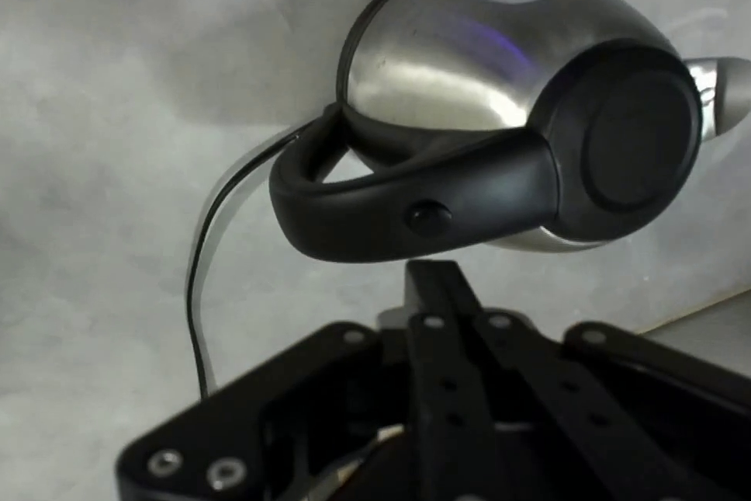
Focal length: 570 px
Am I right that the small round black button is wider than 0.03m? No
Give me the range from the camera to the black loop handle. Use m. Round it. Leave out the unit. 0.22
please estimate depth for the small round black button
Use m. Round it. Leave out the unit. 0.22
